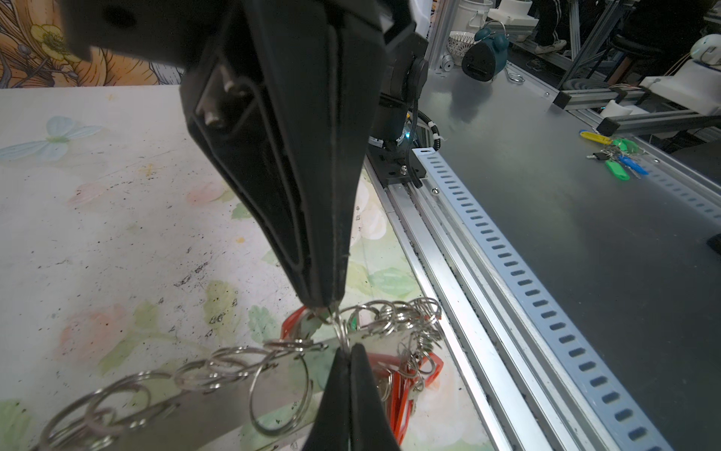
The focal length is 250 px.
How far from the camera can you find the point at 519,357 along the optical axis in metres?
0.222

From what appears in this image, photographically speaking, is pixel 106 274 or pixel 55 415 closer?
pixel 55 415

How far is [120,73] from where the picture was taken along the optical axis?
0.517 metres

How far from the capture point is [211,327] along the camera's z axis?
213 mm

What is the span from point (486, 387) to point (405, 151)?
0.286 meters

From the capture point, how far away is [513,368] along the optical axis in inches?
8.61

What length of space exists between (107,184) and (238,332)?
0.257m

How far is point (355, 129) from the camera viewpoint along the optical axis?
0.075 m

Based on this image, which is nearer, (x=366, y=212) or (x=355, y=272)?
(x=355, y=272)

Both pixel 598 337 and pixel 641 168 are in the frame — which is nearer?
pixel 598 337

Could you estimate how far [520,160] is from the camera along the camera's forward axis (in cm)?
42.0

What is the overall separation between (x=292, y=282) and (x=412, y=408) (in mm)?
163

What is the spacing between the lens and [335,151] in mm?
72

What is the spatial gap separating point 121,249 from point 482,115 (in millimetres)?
600

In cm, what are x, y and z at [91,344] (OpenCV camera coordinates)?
(-20.3, 9.3, 19.7)

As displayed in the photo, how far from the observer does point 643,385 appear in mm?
213

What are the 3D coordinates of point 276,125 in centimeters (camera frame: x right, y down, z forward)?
(-1.9, -2.2, 6.5)

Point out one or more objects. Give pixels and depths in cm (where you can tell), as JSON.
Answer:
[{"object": "aluminium rail", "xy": [449, 273], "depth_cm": 27.0}, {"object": "keyring", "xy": [213, 375]}, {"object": "teal clock", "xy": [483, 51], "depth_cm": 58.5}]
